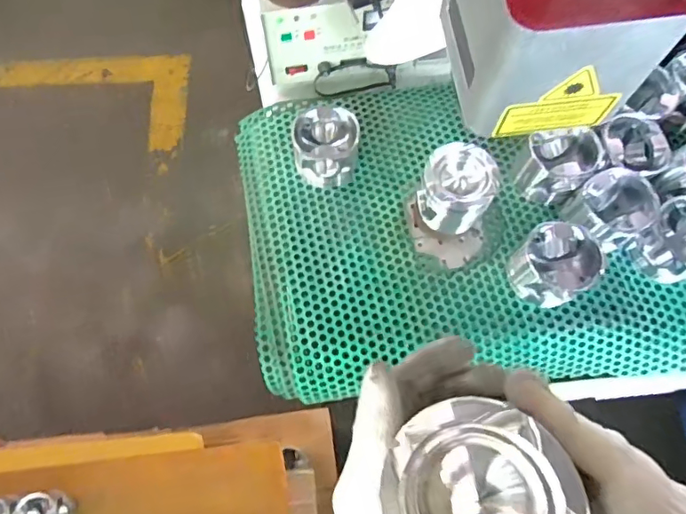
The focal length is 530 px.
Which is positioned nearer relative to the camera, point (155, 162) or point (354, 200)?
point (354, 200)

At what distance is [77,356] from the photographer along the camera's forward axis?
51.33 inches

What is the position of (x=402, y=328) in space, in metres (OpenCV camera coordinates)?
(0.066, 0.078, 0.604)

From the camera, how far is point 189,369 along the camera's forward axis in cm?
125.7

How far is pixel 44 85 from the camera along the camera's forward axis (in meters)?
1.53

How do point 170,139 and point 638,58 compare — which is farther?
point 170,139

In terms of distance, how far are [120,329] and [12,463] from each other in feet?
1.37

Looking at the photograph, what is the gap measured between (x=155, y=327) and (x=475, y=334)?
946mm

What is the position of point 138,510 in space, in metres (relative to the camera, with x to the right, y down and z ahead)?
(-0.358, 0.439, 0.929)

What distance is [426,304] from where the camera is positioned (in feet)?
2.01

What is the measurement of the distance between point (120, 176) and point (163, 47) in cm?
89.8

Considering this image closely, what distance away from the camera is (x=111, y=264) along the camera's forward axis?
138.3 centimetres

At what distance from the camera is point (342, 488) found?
0.27 meters

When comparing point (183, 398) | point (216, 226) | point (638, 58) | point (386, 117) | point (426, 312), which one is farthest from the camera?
point (216, 226)

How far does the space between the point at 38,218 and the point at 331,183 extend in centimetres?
114.9

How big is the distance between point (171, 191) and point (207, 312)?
388 mm

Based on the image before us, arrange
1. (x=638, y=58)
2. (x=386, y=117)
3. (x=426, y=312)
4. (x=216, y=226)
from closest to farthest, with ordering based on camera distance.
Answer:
1. (x=638, y=58)
2. (x=426, y=312)
3. (x=386, y=117)
4. (x=216, y=226)

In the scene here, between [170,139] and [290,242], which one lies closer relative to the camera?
[290,242]

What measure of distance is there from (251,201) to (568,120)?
0.42m

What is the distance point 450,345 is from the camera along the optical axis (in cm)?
29.6

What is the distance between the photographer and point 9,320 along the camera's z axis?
4.443 feet

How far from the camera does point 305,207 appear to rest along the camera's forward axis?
0.65 metres

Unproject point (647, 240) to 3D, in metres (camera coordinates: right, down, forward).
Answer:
(0.339, -0.021, 0.614)
